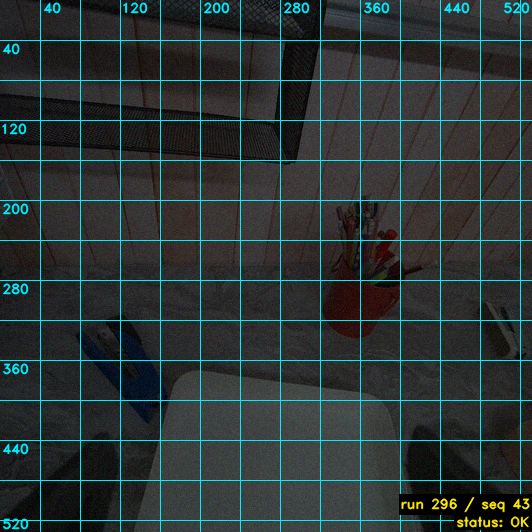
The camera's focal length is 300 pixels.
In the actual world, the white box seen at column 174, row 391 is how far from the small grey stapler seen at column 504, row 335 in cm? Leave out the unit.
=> 52.2
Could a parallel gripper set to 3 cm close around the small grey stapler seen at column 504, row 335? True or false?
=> false
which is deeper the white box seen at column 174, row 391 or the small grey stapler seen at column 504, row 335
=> small grey stapler
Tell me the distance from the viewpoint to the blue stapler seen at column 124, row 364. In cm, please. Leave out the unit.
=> 38.3
